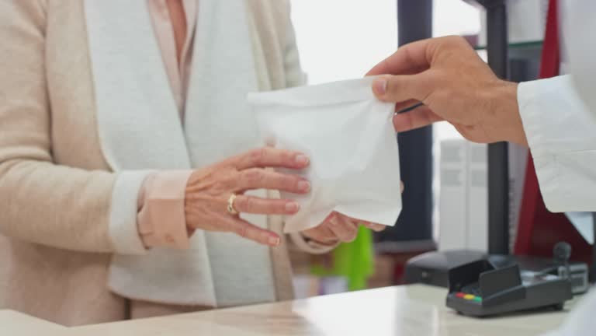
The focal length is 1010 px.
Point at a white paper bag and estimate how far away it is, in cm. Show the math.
Pixel: (336, 149)
Edges: (291, 89), (390, 224)
Apparent span = sqrt((390 - 291)^2 + (224 - 89)^2) = 167 px
Physical span ≈ 20.0 cm
Depth = focal length * physical span / apparent span = 1010 * 20.0 / 167 = 121.0 cm
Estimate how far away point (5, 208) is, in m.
1.406
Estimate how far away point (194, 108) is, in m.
1.531
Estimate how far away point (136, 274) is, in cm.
144.4
